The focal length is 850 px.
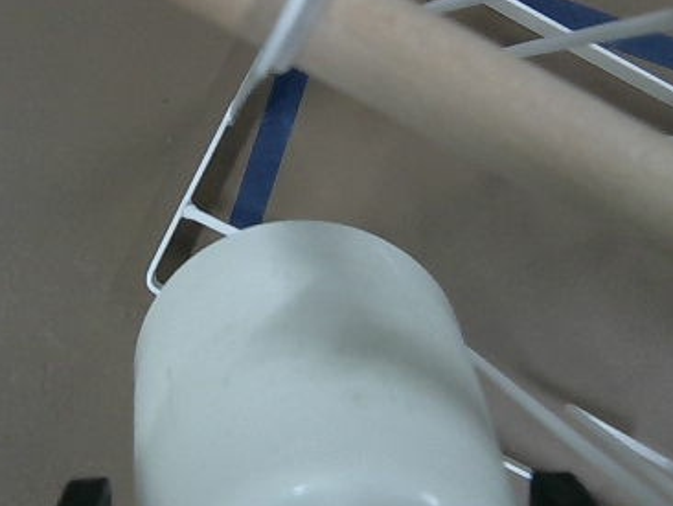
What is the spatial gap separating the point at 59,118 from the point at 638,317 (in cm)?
19.6

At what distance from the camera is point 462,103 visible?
0.100 metres

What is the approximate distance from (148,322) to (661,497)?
0.196 meters

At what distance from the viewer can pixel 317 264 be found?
0.166 m

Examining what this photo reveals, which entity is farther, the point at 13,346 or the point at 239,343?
the point at 13,346

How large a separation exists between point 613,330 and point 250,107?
0.137 metres

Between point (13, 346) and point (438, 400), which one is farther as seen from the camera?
point (13, 346)

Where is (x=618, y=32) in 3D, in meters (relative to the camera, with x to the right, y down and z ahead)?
(0.089, -0.070, 0.277)

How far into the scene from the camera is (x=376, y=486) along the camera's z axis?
0.372ft

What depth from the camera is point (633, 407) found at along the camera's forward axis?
0.291 m

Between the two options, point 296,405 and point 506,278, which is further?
point 506,278

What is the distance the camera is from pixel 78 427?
26.8 centimetres

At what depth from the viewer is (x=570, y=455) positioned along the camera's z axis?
289 millimetres

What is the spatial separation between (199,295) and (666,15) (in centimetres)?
19.3

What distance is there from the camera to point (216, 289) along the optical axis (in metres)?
0.164

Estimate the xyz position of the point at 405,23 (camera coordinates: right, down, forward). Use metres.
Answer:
(0.008, -0.026, 0.097)

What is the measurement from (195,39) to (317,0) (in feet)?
0.571

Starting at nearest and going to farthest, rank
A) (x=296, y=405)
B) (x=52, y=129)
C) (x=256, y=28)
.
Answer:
(x=256, y=28) → (x=296, y=405) → (x=52, y=129)

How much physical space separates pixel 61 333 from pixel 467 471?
177 mm

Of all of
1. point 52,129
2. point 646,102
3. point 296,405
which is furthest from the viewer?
point 646,102

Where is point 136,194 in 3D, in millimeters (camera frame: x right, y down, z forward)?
(-62, -18, 261)

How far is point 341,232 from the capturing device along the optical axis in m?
0.180

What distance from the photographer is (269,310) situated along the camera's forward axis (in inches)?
5.97
